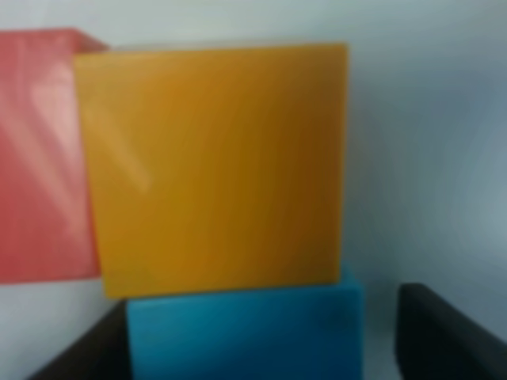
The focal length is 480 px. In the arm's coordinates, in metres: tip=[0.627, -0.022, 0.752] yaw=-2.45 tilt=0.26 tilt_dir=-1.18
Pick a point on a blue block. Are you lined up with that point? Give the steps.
Blue block: pixel (295, 332)
Spot straight below the gripper: (270, 315)
Offset right in the image ≈ 0.002 m
Offset up in the image ≈ 0.004 m
Image right, in the arm's axes = (cos(yaw), sin(yaw)) = (cos(-2.45), sin(-2.45)) = (-0.770, -0.638)
Image up, in the arm's axes = (-sin(yaw), cos(yaw)) = (0.638, -0.770)
Move = offset right × image right + offset up × image up = 0.002 × (-0.770, -0.638) + 0.004 × (0.638, -0.770) = (0.001, -0.004) m
Goal = tip + move = (0.627, -0.022) + (0.001, -0.004) = (0.628, -0.026) m
Distance to move = √(0.001² + (-0.004)²) = 0.004 m
Lined up (within 0.02 m)? 0.004 < 0.02, so yes
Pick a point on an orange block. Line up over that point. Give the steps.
Orange block: pixel (214, 146)
Spot straight below the gripper: (270, 315)
Offset right in the image ≈ -0.013 m
Offset up in the image ≈ 0.043 m
Image right, in the arm's axes = (cos(yaw), sin(yaw)) = (cos(-2.45), sin(-2.45)) = (-0.770, -0.638)
Image up, in the arm's axes = (-sin(yaw), cos(yaw)) = (0.638, -0.770)
Move = offset right × image right + offset up × image up = -0.013 × (-0.770, -0.638) + 0.043 × (0.638, -0.770) = (0.037, -0.025) m
Goal = tip + move = (0.627, -0.022) + (0.037, -0.025) = (0.664, -0.047) m
Distance to move = √(0.037² + (-0.025)²) = 0.045 m
Lined up to begin with (within 0.02 m)? 0.045 ≥ 0.02, so no
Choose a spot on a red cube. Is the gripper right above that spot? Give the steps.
Red cube: pixel (46, 233)
Spot straight below the gripper: (270, 315)
Offset right in the image ≈ -0.046 m
Offset up in the image ≈ 0.026 m
Image right, in the arm's axes = (cos(yaw), sin(yaw)) = (cos(-2.45), sin(-2.45)) = (-0.770, -0.638)
Image up, in the arm's axes = (-sin(yaw), cos(yaw)) = (0.638, -0.770)
Move = offset right × image right + offset up × image up = -0.046 × (-0.770, -0.638) + 0.026 × (0.638, -0.770) = (0.052, 0.009) m
Goal = tip + move = (0.627, -0.022) + (0.052, 0.009) = (0.679, -0.013) m
Distance to move = √(0.052² + 0.009²) = 0.053 m
Lined up (within 0.02 m)? 0.053 ≥ 0.02, so no
